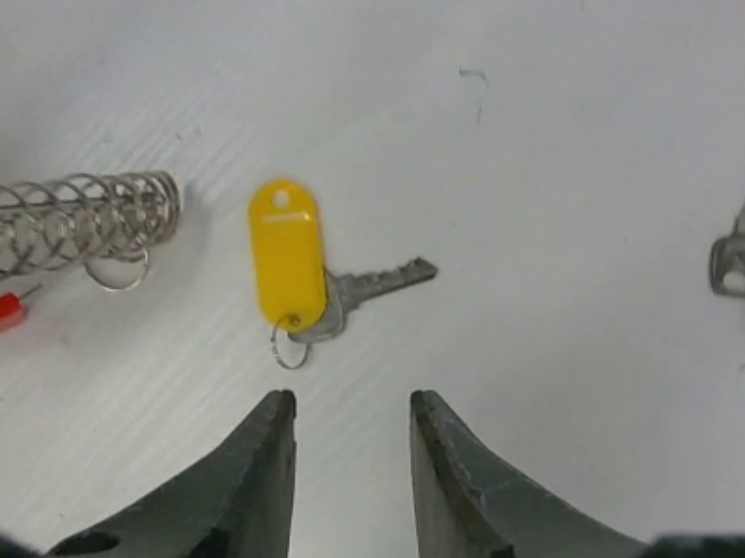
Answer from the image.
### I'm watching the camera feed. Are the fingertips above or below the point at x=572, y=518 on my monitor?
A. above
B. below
A

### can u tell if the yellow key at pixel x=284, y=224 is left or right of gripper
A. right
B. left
B

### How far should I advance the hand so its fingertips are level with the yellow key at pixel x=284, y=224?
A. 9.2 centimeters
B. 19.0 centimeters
A

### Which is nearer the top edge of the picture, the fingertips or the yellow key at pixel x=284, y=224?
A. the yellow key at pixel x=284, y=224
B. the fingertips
A

